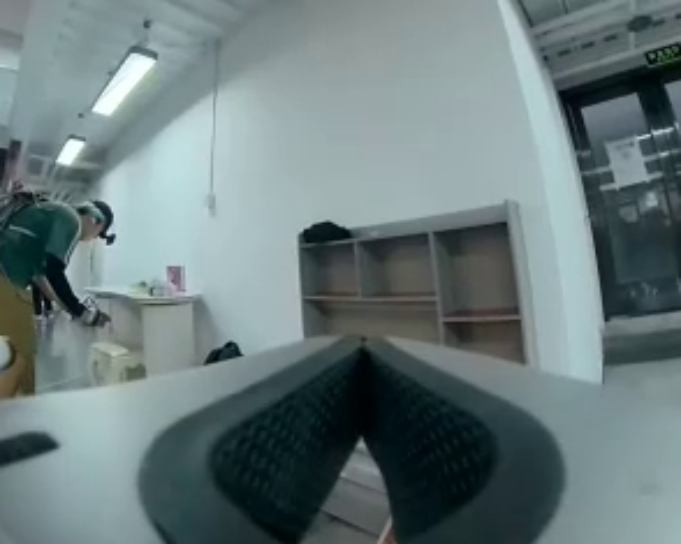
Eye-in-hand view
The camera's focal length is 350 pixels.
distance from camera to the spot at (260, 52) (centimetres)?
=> 177.2 cm.
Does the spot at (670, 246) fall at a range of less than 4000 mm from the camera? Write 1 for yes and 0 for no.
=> 1
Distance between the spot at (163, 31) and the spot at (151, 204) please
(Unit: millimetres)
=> 1492 mm.
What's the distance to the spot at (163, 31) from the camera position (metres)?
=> 1.938 m.
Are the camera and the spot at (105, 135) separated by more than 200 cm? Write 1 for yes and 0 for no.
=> 1
